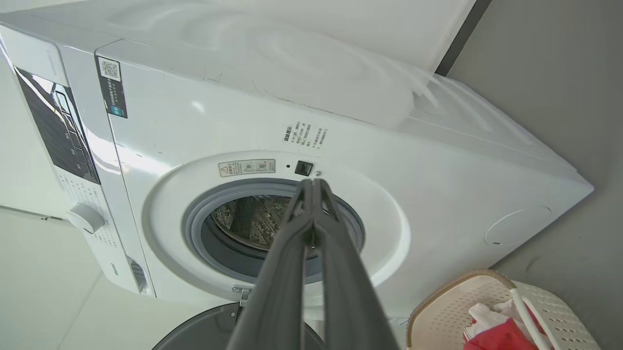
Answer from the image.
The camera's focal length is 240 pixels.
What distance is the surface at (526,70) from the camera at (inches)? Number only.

20.9

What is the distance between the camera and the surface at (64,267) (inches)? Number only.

36.5

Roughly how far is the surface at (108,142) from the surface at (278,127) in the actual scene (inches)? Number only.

8.6

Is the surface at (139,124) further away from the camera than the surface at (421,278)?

nope

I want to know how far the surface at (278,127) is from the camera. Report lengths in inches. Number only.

10.9

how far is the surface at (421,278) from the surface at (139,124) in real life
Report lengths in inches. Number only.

22.7

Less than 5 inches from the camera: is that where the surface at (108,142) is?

nope

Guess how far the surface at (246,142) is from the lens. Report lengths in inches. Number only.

11.4

